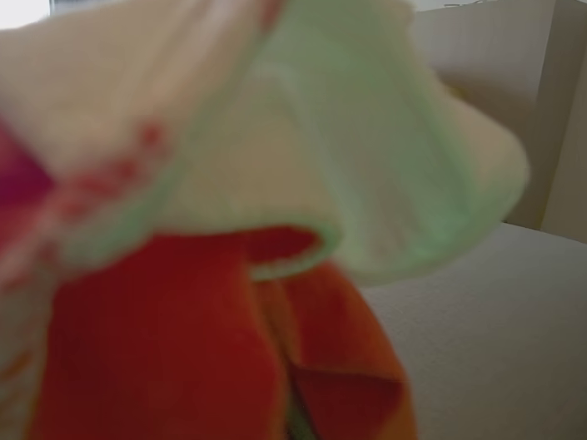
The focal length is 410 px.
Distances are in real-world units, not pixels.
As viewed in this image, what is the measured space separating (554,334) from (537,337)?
0.03 meters

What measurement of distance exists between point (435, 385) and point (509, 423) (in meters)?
0.06

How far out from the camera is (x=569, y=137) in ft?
4.19

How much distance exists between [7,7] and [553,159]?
3.58 meters

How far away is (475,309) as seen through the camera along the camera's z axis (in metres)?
0.58

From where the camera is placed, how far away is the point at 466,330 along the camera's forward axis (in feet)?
1.75

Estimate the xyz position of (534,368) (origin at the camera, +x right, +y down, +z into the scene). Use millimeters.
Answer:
(242, 153, 487)

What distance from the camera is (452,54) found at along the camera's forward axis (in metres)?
1.23

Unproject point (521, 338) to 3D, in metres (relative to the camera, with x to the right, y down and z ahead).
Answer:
(0.253, 0.135, 0.535)

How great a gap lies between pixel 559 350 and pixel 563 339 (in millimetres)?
29

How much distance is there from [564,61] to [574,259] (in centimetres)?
62.2

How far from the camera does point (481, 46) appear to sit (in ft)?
3.83

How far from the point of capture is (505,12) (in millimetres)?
1112

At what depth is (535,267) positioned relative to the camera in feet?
2.39

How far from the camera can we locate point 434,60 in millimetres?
1253

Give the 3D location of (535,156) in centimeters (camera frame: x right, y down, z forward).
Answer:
(59.8, -16.2, 117.4)

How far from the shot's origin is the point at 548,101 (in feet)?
3.75
